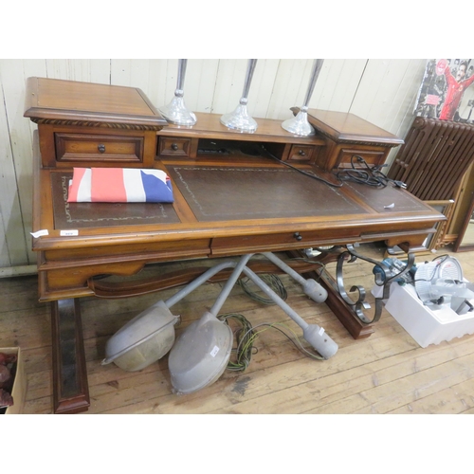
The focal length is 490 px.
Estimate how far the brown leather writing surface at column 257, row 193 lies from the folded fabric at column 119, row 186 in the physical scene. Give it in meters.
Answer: 0.53 meters
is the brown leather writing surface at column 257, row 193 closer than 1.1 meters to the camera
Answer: no
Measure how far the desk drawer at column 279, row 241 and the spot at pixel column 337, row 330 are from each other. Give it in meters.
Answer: 0.92 meters
